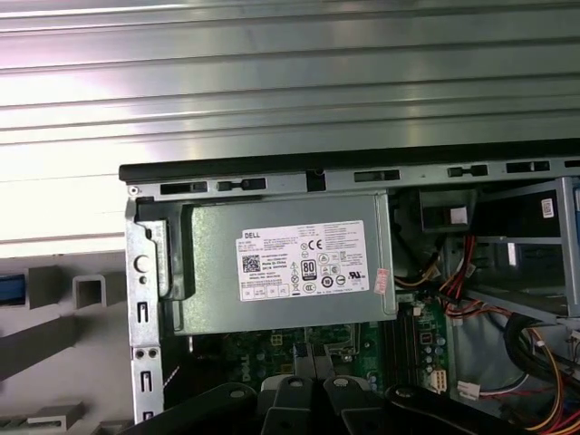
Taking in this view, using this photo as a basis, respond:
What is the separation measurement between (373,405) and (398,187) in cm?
14.4

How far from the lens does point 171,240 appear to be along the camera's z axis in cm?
20.4

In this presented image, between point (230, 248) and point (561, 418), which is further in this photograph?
point (561, 418)

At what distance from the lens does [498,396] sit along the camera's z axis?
1.191 feet

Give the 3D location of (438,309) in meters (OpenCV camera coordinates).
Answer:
(0.148, 0.087, 0.356)

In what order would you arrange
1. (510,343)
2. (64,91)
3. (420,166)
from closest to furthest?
(420,166) → (510,343) → (64,91)

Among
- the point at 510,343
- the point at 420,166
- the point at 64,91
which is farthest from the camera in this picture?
the point at 64,91

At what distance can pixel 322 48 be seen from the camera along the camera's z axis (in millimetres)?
386

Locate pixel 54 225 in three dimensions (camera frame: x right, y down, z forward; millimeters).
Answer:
(-245, 3, 370)

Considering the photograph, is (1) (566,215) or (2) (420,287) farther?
(2) (420,287)

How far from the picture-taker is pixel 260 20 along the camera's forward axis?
1.264 ft

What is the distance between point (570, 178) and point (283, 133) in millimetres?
252

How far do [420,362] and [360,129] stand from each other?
24.5 centimetres

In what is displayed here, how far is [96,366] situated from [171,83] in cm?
30.3

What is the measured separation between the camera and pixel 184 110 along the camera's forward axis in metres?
0.38

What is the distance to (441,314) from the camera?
14.07 inches

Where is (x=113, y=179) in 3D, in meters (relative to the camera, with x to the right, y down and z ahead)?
(-0.185, -0.044, 0.374)

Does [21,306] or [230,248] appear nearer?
[230,248]

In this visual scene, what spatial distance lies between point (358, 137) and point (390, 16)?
14.0 cm

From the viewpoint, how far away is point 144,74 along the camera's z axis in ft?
1.24

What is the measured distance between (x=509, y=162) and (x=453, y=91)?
0.694ft

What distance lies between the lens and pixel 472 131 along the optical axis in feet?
1.27

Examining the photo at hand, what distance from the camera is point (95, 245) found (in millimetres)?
370
